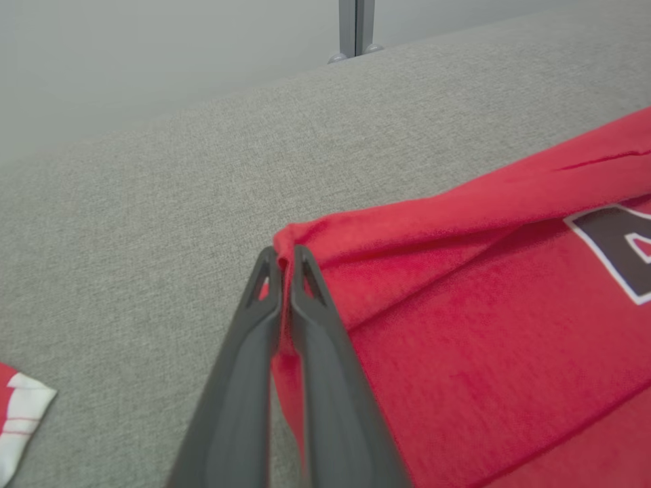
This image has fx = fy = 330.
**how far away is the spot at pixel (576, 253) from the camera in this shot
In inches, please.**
5.9 inches

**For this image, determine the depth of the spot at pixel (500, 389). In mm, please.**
120 millimetres

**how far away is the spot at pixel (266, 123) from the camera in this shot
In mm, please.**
237 millimetres

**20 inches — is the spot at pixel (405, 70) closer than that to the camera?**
Yes

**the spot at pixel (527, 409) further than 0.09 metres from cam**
Yes

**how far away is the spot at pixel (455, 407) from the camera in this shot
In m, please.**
0.117 metres

